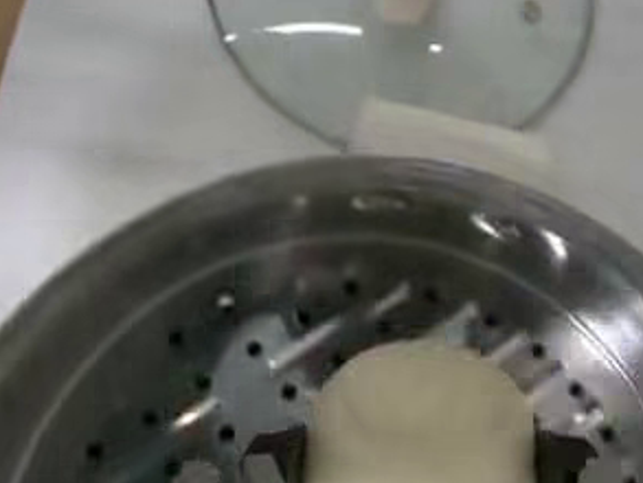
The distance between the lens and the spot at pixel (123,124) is 47.8 cm.
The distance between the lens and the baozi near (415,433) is 21.3 cm.
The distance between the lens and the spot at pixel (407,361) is 22.6 cm.
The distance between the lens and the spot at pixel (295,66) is 48.7 cm.
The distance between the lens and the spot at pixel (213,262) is 28.7 cm.
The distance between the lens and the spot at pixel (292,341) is 29.6 cm.
